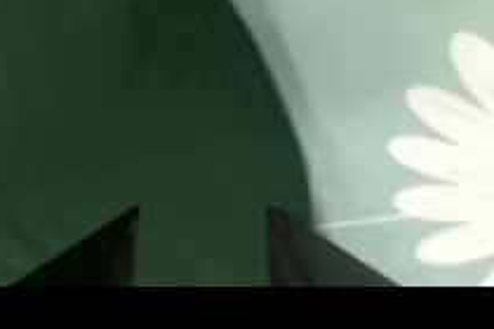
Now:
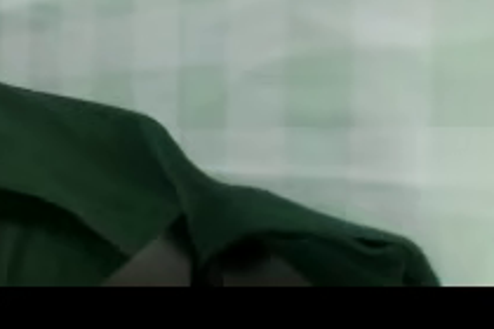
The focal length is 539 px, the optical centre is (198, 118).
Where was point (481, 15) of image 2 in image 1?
out of view
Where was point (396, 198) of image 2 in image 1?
out of view
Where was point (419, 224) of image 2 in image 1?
out of view
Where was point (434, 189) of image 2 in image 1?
out of view
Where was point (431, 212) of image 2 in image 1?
out of view
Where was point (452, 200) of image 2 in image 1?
out of view
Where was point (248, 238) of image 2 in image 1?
on the gripper
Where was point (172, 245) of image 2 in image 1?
on the gripper
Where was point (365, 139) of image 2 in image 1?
out of view
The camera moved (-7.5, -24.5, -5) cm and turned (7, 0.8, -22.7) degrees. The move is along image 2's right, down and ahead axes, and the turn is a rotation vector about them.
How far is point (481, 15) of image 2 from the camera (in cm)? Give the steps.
In image 1: out of view, so can't triangulate
Estimated depth ≈ 24.5 cm
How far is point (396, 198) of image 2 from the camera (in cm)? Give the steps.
In image 1: out of view, so can't triangulate
Estimated depth ≈ 26.7 cm
